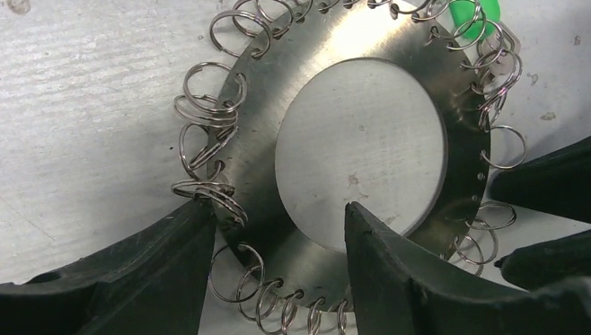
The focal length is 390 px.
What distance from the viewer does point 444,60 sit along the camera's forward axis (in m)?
0.182

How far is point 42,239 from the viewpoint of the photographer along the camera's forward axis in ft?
0.438

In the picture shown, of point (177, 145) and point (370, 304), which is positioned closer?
point (370, 304)

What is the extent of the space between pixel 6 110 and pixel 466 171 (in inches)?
7.64

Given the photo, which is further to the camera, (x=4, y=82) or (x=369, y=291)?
(x=4, y=82)

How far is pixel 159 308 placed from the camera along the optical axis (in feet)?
0.307

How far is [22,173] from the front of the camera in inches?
5.08

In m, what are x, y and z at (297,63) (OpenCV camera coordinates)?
(0.001, -0.042, 0.158)

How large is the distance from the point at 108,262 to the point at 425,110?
149 millimetres

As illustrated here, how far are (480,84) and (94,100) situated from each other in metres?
0.172

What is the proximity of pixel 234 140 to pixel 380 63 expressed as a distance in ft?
0.240

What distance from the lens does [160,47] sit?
0.456 ft

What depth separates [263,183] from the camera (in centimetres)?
15.8

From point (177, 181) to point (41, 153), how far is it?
4.6 centimetres

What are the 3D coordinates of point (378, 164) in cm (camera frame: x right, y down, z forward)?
(3.8, -0.1, 17.7)

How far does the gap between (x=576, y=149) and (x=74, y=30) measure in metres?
0.212

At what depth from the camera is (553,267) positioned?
0.465 feet

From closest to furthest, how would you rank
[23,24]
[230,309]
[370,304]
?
[370,304], [23,24], [230,309]

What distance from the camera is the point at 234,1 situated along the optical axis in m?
0.146

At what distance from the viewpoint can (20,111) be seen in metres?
0.127

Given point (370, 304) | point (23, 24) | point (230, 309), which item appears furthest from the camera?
point (230, 309)

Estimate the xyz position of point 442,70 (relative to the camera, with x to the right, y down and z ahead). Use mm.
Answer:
(69, -45, 182)

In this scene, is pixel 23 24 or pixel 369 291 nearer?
pixel 369 291
